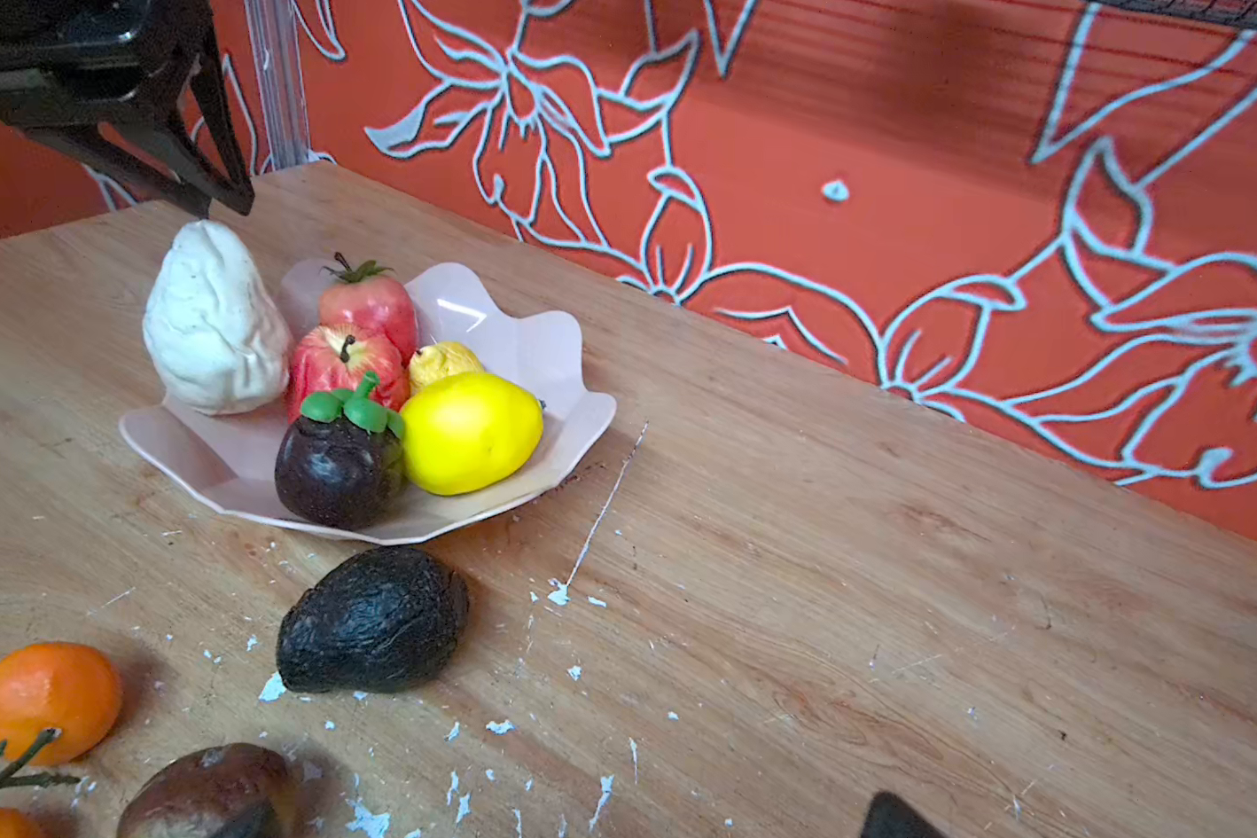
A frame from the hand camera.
Query: To get to the yellow lemon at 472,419 in this view, which way must the pink fruit bowl at 212,455 slide, left or right?
Result: Right
Query: Is the avocado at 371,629 narrow enough for gripper fingers that max out at 170 mm? Answer yes or no.
Result: Yes
Query: For moving the avocado to the pink fruit bowl at 212,455, state the direction in the image: up or down.
Result: Up
Query: Could you work out how the yellow lemon at 472,419 must move to reach the avocado at 371,629, in terms of the camera's left/right, up/down and forward/back?
Result: Left 28 mm; down 88 mm; back 75 mm
